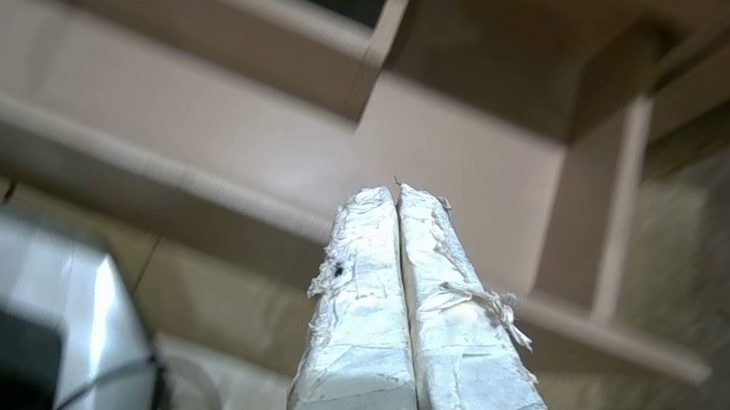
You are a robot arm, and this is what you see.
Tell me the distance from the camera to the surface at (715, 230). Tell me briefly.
Estimated at 53.0 centimeters.
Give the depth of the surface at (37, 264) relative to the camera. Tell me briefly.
Roughly 53.1 centimeters.
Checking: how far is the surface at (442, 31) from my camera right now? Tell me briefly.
The camera is 65.2 centimeters from the surface at (442, 31).
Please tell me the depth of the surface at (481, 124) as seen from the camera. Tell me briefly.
Estimated at 62.4 centimeters.
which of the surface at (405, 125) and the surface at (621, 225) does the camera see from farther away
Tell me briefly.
Probably the surface at (405, 125).
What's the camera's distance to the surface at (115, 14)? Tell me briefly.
54.8 centimeters or so.
